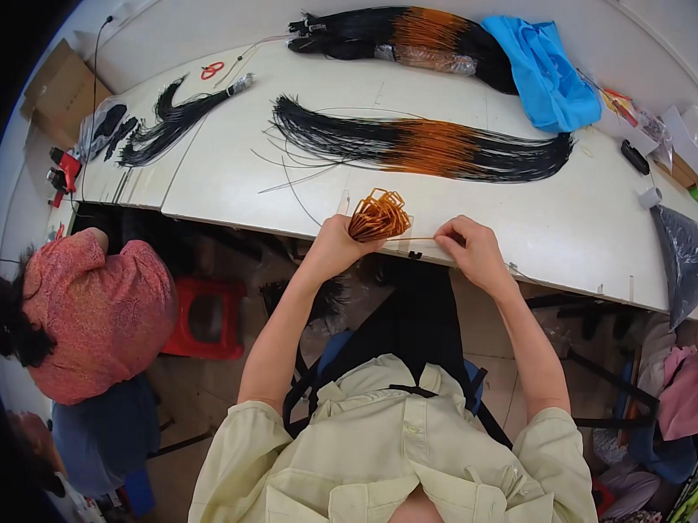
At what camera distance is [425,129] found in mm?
425

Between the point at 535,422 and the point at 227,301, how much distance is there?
1.125 m

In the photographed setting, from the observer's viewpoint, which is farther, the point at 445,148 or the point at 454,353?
the point at 454,353

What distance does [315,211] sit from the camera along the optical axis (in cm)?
42.3

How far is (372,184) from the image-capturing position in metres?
0.420

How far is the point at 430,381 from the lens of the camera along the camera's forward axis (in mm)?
439

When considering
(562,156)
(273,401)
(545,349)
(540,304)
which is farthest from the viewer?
(540,304)

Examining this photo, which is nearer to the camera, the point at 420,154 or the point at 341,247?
the point at 341,247

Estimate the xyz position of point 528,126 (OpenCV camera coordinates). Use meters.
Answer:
(0.359, -0.291, 0.412)

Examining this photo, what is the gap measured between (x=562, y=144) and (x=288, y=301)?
23.66 inches

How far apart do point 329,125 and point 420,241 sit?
0.281 m

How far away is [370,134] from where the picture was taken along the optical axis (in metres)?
0.439

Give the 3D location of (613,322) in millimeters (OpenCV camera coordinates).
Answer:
(1404, 327, 875)

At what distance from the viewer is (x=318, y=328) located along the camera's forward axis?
43.53 inches

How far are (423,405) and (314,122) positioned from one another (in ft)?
1.692

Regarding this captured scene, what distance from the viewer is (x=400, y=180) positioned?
0.414 meters

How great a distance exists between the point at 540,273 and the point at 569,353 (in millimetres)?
977

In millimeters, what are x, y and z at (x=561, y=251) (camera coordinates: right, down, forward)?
(354, -21, 346)

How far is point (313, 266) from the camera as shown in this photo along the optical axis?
318 mm

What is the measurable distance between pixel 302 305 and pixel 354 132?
316 mm

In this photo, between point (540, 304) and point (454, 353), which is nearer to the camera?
point (454, 353)

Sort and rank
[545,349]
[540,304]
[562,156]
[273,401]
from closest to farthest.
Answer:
[545,349]
[273,401]
[562,156]
[540,304]

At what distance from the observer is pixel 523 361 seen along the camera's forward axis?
0.290 metres
